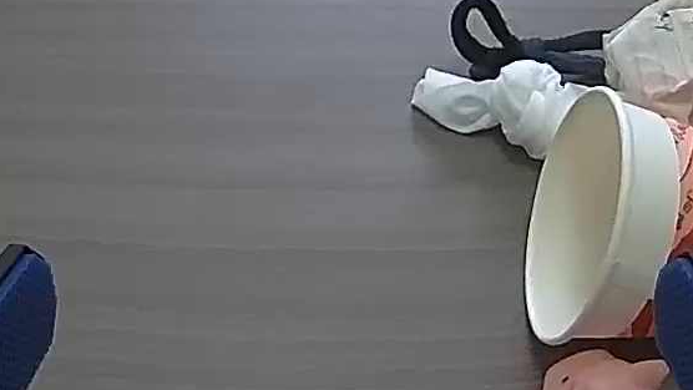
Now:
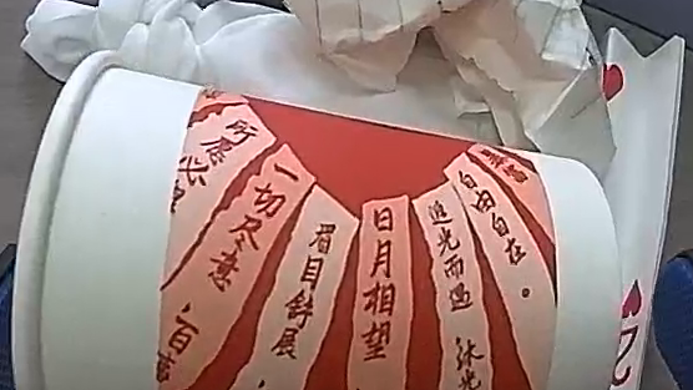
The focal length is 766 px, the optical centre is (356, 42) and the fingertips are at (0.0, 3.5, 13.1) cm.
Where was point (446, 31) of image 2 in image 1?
out of view
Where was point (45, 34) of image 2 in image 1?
[444, 94]
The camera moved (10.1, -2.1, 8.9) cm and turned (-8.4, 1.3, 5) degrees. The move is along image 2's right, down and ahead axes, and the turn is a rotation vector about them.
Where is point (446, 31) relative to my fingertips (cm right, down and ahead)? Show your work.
Match in image 1: out of view, so can't triangulate
Estimated depth: about 15.4 cm
Right of the camera = (x - centre x) * depth / focal length = (446 - 356) * 15.4 / 766 = 1.8 cm
Down from the camera = (y - centre y) * depth / focal length = (31 - 42) * 15.4 / 766 = -0.2 cm
Offset = (right, down, depth) - fingertips = (1.8, -0.2, 15.4) - (0.0, 3.5, 13.1) = (1.8, -3.7, 2.3) cm
Between the fingers? no
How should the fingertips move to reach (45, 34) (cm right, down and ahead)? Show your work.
Match in image 1: (444, 94)
Lens distortion: noticeable, but triangulation still works here
Without the rotation = (444, 94) rotated by (8.4, -1.3, -5) degrees = (426, -25)
Disparity in x = 426 - 45 = 381 px
Pixels from centre = 426 - 356 = 70 px
Depth = (focal length * move right - pixels from centre * move ahead) / disparity = (766 * 10.1 - 70 * 8.9) / 381 = (7736.6 - 623) / 381 = 7113.6 / 381 = 18.7 cm
Right of the camera: about -8.1 cm
Down from the camera: about -0.2 cm
Offset = (right, down, depth) - fingertips = (-8.1, -0.2, 18.7) - (0.0, 3.5, 13.1) = (-8.1, -3.7, 5.6) cm
Between the fingers? no
